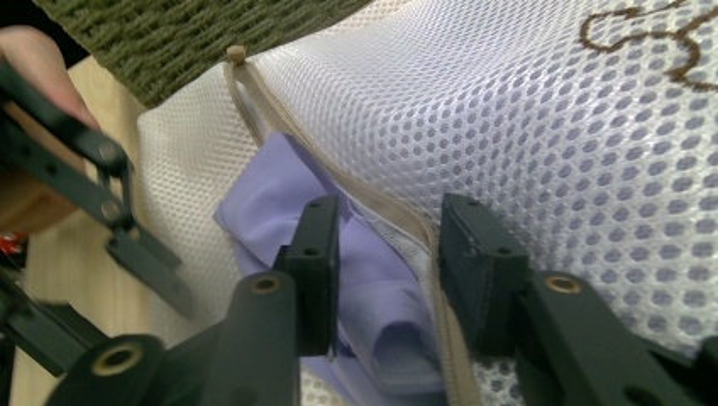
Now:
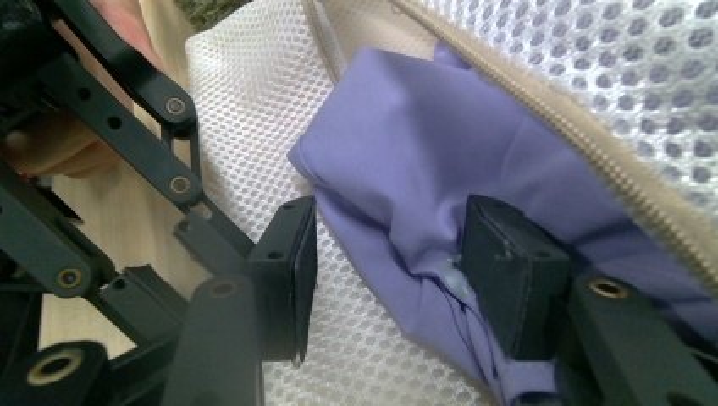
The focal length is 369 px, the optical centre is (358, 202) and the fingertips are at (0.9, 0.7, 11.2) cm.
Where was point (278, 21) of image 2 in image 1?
[211, 100]
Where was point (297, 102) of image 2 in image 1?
[230, 167]
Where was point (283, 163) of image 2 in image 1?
[214, 221]
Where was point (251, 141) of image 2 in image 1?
[192, 203]
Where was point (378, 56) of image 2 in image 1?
[281, 139]
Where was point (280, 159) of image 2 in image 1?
[212, 218]
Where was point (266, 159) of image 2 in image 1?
[203, 219]
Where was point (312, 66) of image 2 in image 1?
[241, 137]
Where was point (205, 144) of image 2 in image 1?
[153, 208]
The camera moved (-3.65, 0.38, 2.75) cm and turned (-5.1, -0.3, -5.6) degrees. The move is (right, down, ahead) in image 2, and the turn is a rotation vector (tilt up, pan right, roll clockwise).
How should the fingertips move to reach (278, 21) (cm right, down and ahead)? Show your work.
In image 1: (211, 100)
Lens distortion: small
With the camera's turn undone = (211, 100) rotated by (5.1, 0.3, 5.6) degrees = (221, 50)
Parallax in x = 221 - 278 = -57 px
Pixels from centre = 221 - 358 = -137 px
Depth = (focal length * move right - pixels from centre * move ahead) / parallax = (369 * (-3.65) - (-137) * 2.75) / (-57) = (-1346.85 - (-376.75)) / (-57) = -970.1 / (-57) = 17.0 cm
Right of the camera = (x - centre x) * depth / focal length = (278 - 358) * 17.0 / 369 = -3.7 cm
Down from the camera = (y - centre y) * depth / focal length = (21 - 202) * 17.0 / 369 = -8.3 cm
Offset = (right, down, depth) - fingertips = (-3.7, -8.3, 17.0) - (0.9, 0.7, 11.2) = (-4.6, -9.0, 5.8) cm
Between the fingers? no
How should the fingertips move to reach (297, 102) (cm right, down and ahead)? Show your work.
In image 1: (230, 167)
Lens distortion: small
With the camera's turn undone = (230, 167) rotated by (5.1, 0.3, 5.6) degrees = (236, 121)
Parallax in x = 236 - 297 = -61 px
Pixels from centre = 236 - 358 = -122 px
Depth = (focal length * move right - pixels from centre * move ahead) / parallax = (369 * (-3.65) - (-122) * 2.75) / (-61) = (-1346.85 - (-335.5)) / (-61) = -1011.35 / (-61) = 16.6 cm
Right of the camera = (x - centre x) * depth / focal length = (297 - 358) * 16.6 / 369 = -2.7 cm
Down from the camera = (y - centre y) * depth / focal length = (102 - 202) * 16.6 / 369 = -4.5 cm
Offset = (right, down, depth) - fingertips = (-2.7, -4.5, 16.6) - (0.9, 0.7, 11.2) = (-3.6, -5.2, 5.4) cm
Between the fingers? no
